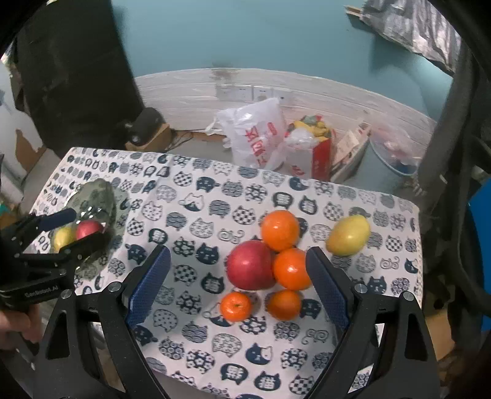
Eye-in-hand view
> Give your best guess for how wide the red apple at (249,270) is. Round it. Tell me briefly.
Roughly 6 cm.
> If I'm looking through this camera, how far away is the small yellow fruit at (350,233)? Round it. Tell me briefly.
Depth: 25 cm.
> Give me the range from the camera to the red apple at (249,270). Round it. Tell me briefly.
Looks like 24 cm.
